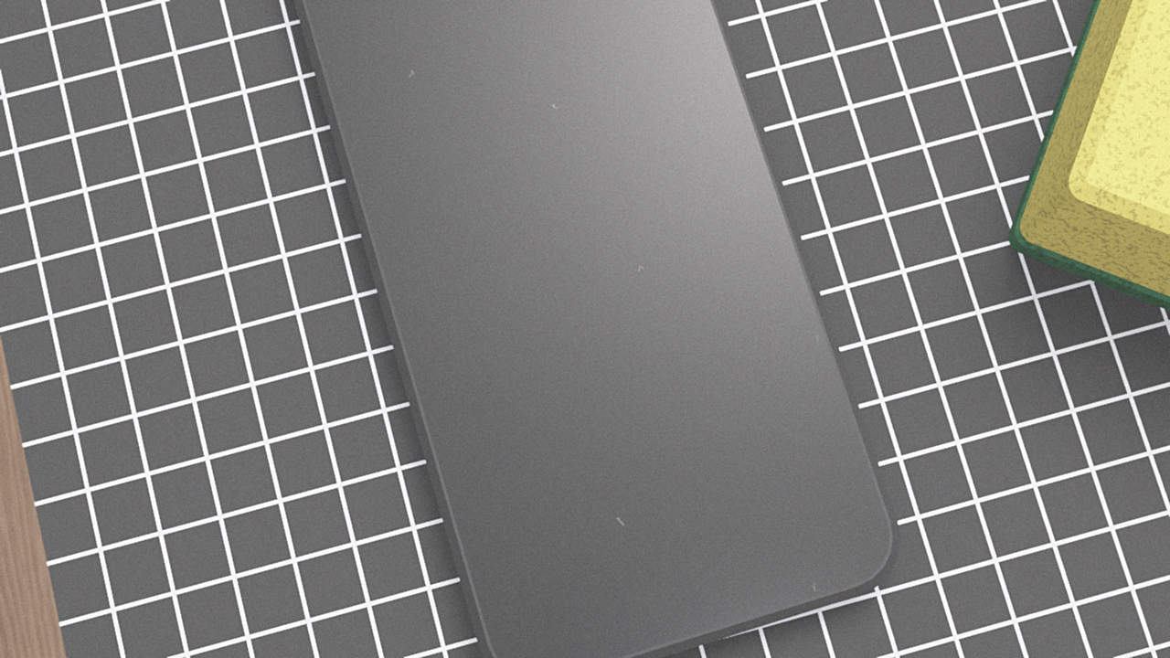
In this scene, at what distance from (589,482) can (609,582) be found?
1.6 centimetres

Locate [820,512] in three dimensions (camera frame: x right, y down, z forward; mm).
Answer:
(37, 29, 241)

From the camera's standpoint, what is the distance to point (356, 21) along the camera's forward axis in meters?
0.256

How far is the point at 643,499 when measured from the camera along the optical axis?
0.792ft

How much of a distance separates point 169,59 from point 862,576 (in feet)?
0.472

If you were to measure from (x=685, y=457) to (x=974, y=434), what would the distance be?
4.9 centimetres

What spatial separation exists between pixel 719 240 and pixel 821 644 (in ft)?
0.218

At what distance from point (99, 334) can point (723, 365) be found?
4.04 inches

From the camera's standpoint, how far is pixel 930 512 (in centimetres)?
24.9

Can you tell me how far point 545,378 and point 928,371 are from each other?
0.208 ft

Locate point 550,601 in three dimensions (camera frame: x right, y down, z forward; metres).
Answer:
(-0.005, 0.042, 0.238)

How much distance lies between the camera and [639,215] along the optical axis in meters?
0.250

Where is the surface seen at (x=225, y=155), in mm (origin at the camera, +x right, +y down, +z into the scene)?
(-61, -29, 260)

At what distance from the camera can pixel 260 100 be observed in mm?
262

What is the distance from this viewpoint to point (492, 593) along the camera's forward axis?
23.9 cm

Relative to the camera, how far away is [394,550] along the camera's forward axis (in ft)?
0.814

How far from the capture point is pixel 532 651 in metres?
0.237

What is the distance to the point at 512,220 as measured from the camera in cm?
25.0
